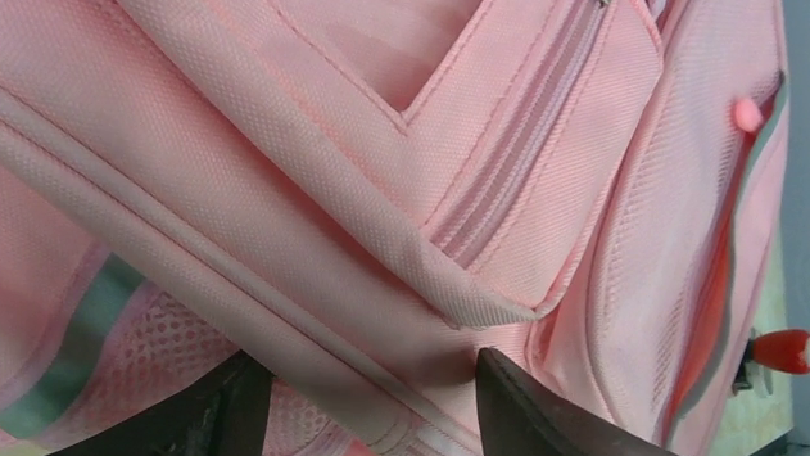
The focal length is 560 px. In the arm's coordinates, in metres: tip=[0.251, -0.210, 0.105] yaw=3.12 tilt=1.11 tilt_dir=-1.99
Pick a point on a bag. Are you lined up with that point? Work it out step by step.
Bag: at (442, 177)
Where the gripper would land if it went straight down: (369, 362)
Offset right in the picture ≈ -0.009 m, after correcting for the viewing angle (in raw pixels, the point is right of the landing spot)
Offset up in the picture ≈ 0.040 m
Picture right, in the arm's axes = (cos(yaw), sin(yaw)) = (cos(3.12), sin(3.12)) = (-1.000, 0.022)
Picture up, in the arm's axes = (-sin(yaw), cos(yaw)) = (-0.022, -1.000)
Move = offset right * picture right + offset up * picture up = -0.009 * (-1.000, 0.022) + 0.040 * (-0.022, -1.000) = (0.008, -0.040) m
New position = tip + move = (0.251, -0.210) + (0.008, -0.040) = (0.259, -0.250) m
Length of the move = sqrt(0.008^2 + (-0.040)^2) = 0.041 m
Lined up (within 0.02 m)? 0.041 >= 0.02, so no
